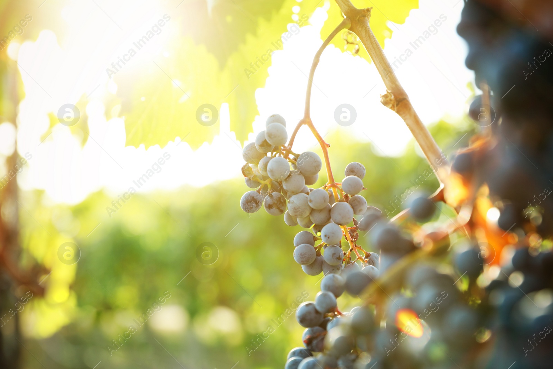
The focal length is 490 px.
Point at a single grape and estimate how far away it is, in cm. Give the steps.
Pixel: (460, 323)
Edges: (458, 341), (463, 305)
Size in pixels = √((463 - 458)² + (341 - 305)²) = 36 px
True size ≈ 1.4 cm
Depth = focal length · true size / size in pixels = 490 · 1.4 / 36 = 19.1 cm
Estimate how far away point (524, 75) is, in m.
0.185
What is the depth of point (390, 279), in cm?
20.7
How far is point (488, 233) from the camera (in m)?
0.198
